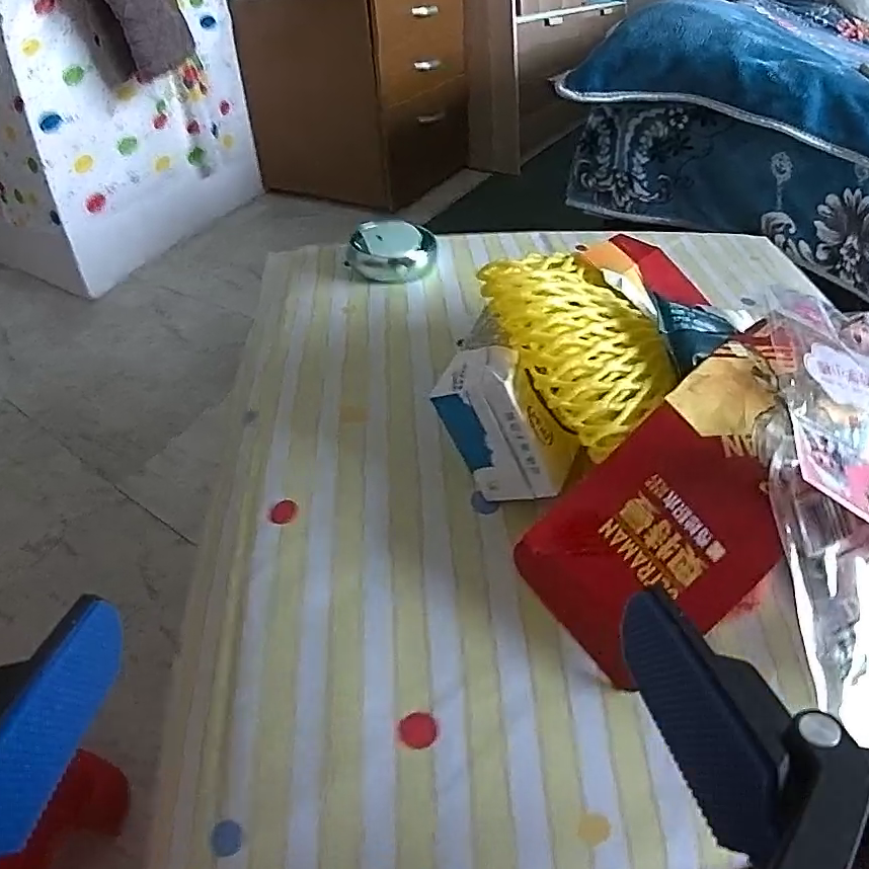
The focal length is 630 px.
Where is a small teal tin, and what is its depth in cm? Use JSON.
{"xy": [390, 252], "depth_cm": 43.5}
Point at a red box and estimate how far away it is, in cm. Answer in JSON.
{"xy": [653, 549], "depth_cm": 21.5}
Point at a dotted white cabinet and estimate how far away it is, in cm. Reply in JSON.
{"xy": [66, 83], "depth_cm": 105.3}
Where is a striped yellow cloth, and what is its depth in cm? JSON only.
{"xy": [372, 558], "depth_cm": 27.5}
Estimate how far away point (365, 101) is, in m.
1.286
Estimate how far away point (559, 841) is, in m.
0.175
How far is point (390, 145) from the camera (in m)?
1.358
